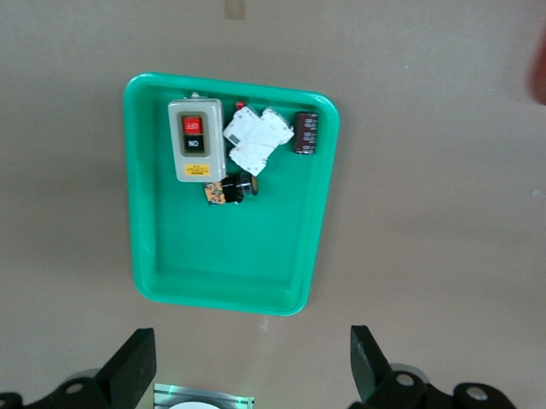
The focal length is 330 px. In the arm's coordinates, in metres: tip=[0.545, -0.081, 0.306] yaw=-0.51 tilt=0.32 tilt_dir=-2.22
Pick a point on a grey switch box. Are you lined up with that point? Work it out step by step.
Grey switch box: at (194, 139)
Going straight down, the gripper lands at: (277, 164)
Error right in the picture ≈ -0.096 m
Error up in the picture ≈ 0.044 m
Picture right, in the arm's axes = (cos(yaw), sin(yaw)) = (cos(-0.51), sin(-0.51)) = (0.873, -0.488)
Picture up, in the arm's axes = (-sin(yaw), cos(yaw)) = (0.488, 0.873)
Move = error right × picture right + error up × picture up = -0.096 × (0.873, -0.488) + 0.044 × (0.488, 0.873) = (-0.062, 0.085) m
New position = tip + move = (0.545, -0.081) + (-0.062, 0.085) = (0.483, 0.004) m
Length of the move = √((-0.062)² + 0.085²) = 0.105 m
Lined up (within 0.02 m)? 0.105 ≥ 0.02, so no
